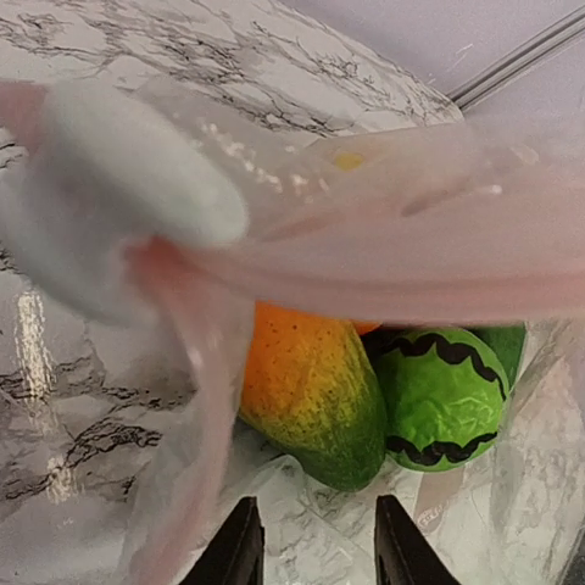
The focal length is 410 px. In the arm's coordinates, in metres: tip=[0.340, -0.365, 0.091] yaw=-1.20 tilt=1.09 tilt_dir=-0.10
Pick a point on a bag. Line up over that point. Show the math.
Bag: at (154, 210)
Where the gripper would land: (188, 503)
Offset right in the image ≈ -0.037 m
Offset up in the image ≈ 0.127 m
Image right, in the arm's axes = (cos(yaw), sin(yaw)) = (cos(-1.20), sin(-1.20)) = (0.362, -0.932)
Image up, in the arm's axes = (-sin(yaw), cos(yaw)) = (0.932, 0.362)
Move = offset right · image right + offset up · image up = -0.037 · (0.362, -0.932) + 0.127 · (0.932, 0.362) = (0.105, 0.080) m
New position = tip + move = (0.340, -0.365) + (0.105, 0.080) = (0.445, -0.285) m
Distance to move = √(0.105² + 0.080²) = 0.132 m
Lined up before moving (within 0.02 m)? 0.132 ≥ 0.02, so no
